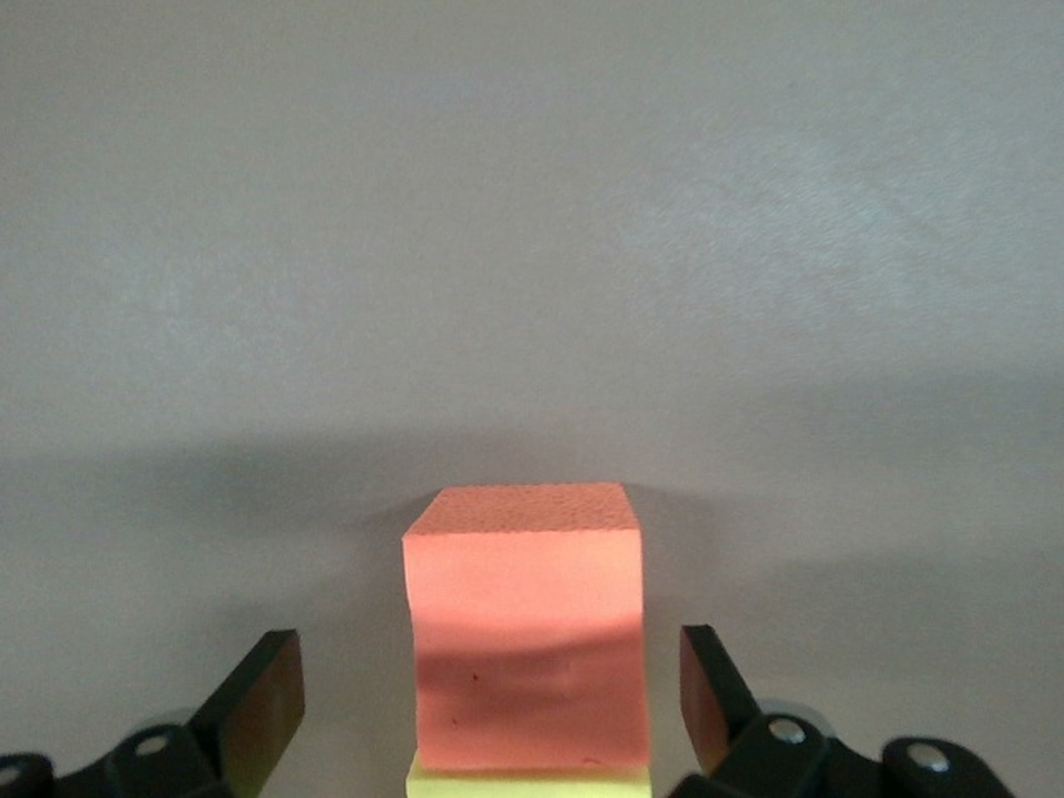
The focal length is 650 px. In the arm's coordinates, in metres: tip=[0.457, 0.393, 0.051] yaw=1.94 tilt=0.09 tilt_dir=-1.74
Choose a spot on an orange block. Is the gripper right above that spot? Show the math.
Orange block: at (522, 572)
Going straight down, the gripper lands at: (493, 635)
Gap right in the image ~ 0.009 m
Gap up in the image ~ 0.017 m
Image right, in the arm's axes = (cos(yaw), sin(yaw)) = (cos(1.94), sin(1.94)) = (-0.361, 0.933)
Image up, in the arm's axes = (-sin(yaw), cos(yaw)) = (-0.933, -0.361)
Move = gap right * image right + gap up * image up = 0.009 * (-0.361, 0.933) + 0.017 * (-0.933, -0.361) = (-0.019, 0.002) m
Goal = tip + move = (0.457, 0.393) + (-0.019, 0.002) = (0.438, 0.395) m
Distance to move = sqrt((-0.019)**2 + 0.002**2) = 0.019 m
Lined up (within 0.02 m)? 0.019 < 0.02, so yes
